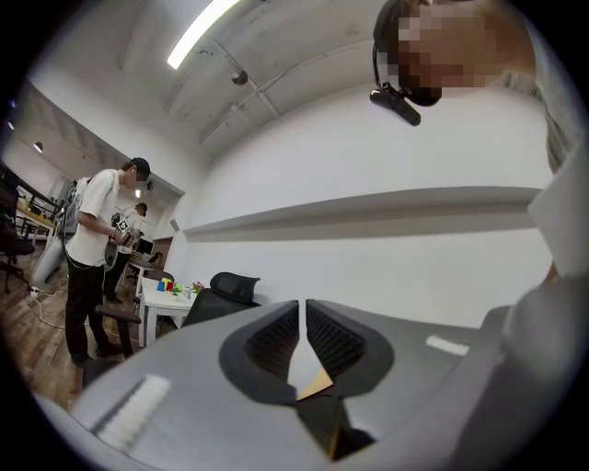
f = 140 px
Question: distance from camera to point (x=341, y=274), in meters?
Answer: 0.651 m.

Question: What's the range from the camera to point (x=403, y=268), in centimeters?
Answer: 51.5 cm.

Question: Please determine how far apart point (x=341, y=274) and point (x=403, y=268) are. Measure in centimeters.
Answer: 28.9 cm.

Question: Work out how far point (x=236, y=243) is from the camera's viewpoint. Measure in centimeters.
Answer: 116.7 cm.

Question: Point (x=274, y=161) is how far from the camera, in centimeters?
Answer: 105.7 cm.

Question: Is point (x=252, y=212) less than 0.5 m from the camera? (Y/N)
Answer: N.

